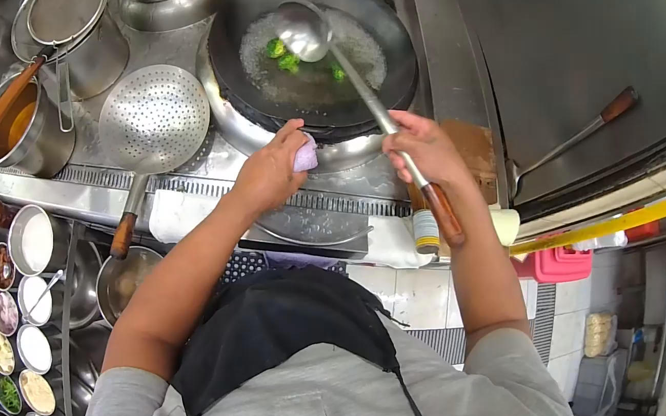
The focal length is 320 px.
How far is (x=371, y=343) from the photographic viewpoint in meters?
0.250

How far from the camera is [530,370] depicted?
0.785ft

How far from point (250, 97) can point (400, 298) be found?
118.6 centimetres

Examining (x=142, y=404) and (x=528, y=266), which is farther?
(x=528, y=266)

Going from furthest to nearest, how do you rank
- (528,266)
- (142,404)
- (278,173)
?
1. (528,266)
2. (278,173)
3. (142,404)

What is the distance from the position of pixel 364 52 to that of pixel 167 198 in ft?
1.797

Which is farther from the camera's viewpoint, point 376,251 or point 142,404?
point 376,251

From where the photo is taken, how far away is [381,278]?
55.47 inches

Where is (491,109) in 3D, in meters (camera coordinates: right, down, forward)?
(0.439, -0.259, 0.747)

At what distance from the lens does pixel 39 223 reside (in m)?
0.463

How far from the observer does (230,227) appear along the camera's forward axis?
38.3 centimetres

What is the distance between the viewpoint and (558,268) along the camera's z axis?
99.3 cm

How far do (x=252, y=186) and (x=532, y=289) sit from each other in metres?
1.871

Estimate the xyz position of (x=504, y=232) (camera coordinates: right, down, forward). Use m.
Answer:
(0.392, 0.058, 0.637)

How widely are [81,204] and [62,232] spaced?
91 millimetres

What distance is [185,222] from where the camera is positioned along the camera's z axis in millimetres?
573

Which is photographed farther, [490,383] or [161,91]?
[161,91]

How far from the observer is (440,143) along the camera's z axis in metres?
0.381

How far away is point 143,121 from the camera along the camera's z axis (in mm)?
616

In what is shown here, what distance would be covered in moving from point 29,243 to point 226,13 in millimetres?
694

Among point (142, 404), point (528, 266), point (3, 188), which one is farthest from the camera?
point (528, 266)

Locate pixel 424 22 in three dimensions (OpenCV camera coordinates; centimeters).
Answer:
(29.7, -55.8, 81.4)

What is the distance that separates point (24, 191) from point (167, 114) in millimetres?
443
